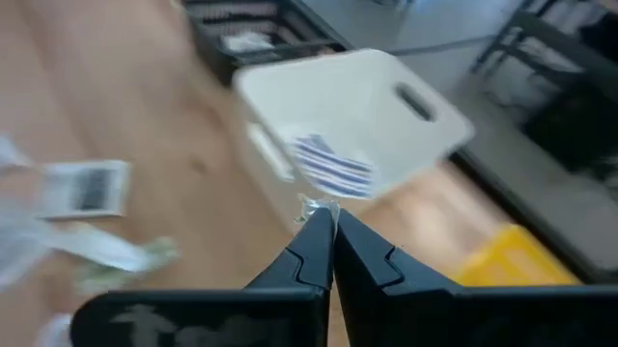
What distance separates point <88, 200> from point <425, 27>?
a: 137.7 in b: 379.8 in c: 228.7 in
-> a
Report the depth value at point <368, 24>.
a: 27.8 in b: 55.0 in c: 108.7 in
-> c
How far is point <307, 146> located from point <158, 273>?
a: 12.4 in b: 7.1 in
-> b
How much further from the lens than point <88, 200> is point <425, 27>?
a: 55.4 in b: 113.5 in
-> b
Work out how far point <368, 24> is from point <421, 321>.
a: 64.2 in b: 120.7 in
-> b
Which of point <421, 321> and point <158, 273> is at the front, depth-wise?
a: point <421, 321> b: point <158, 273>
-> a
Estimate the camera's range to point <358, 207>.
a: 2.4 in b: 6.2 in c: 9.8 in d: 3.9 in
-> c
